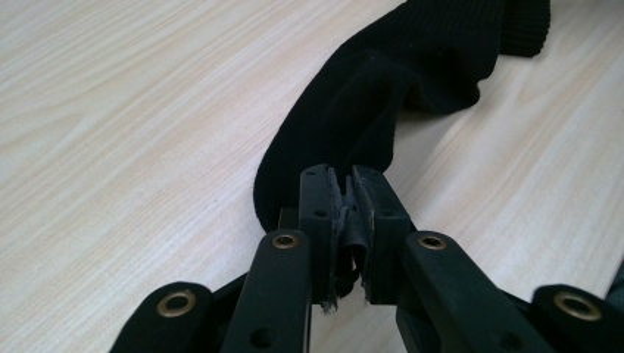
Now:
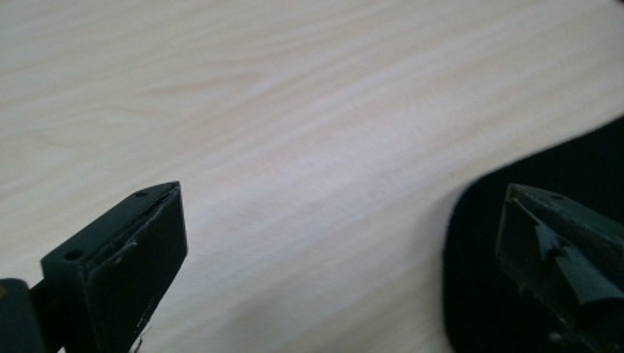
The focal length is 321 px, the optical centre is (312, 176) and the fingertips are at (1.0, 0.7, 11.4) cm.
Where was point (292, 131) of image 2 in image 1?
[120, 165]
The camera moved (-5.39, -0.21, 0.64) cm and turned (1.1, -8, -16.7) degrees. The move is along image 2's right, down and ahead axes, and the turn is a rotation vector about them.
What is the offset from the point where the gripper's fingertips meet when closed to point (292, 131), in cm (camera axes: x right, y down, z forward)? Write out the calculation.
In image 1: (120, 165)
Lens distortion: small
Without the rotation = (120, 165) rotated by (-1.1, 8, 16.7) degrees = (186, 127)
Parallax in x = 186 − 292 = -106 px
Pixels from centre = 186 − 312 = -126 px
Depth = (focal length × move right − pixels from centre × move ahead) / parallax = (321 × (-5.39) − (-126) × 0.64) / (-106) = (-1730.19 − (-80.64)) / (-106) = -1649.55 / (-106) = 15.6 cm
Right of the camera = (x − centre x) × depth / focal length = (292 − 312) × 15.6 / 321 = -1.0 cm
Down from the camera = (y − centre y) × depth / focal length = (131 − 176) × 15.6 / 321 = -2.2 cm
Offset = (right, down, depth) − fingertips = (-1.0, -2.2, 15.6) − (1.0, 0.7, 11.4) = (-2.0, -2.9, 4.2) cm
Would the fingertips close on that exact spot? no
